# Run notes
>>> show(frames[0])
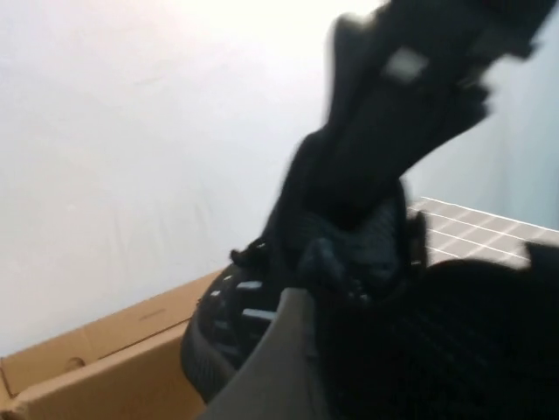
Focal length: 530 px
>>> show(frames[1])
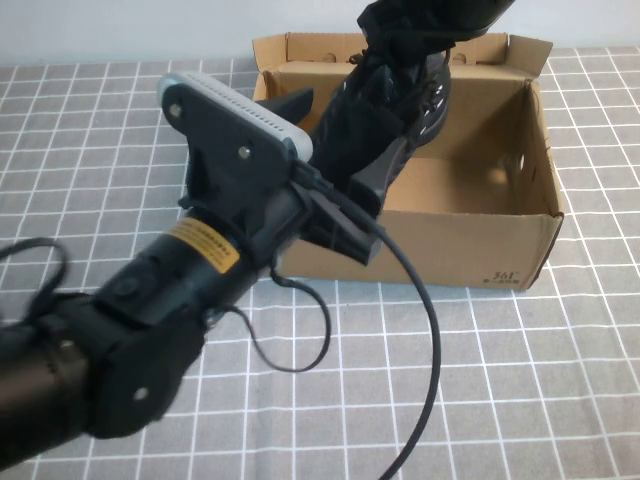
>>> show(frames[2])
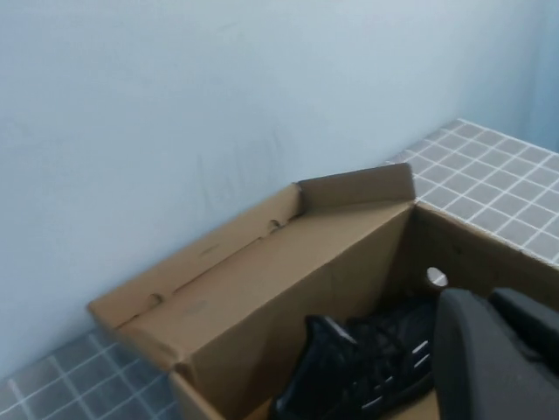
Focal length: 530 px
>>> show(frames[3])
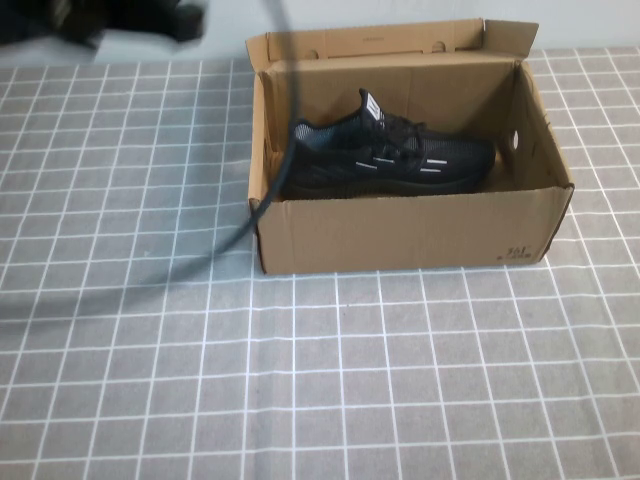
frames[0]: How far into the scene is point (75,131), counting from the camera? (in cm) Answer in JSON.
{"estimate_cm": 55.1}
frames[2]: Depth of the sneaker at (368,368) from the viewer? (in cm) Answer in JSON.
{"estimate_cm": 47.8}
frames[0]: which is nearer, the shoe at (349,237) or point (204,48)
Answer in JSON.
{"estimate": "shoe at (349,237)"}
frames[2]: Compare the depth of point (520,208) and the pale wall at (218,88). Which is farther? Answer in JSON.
{"estimate": "point (520,208)"}
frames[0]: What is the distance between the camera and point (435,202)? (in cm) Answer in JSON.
{"estimate_cm": 93.5}
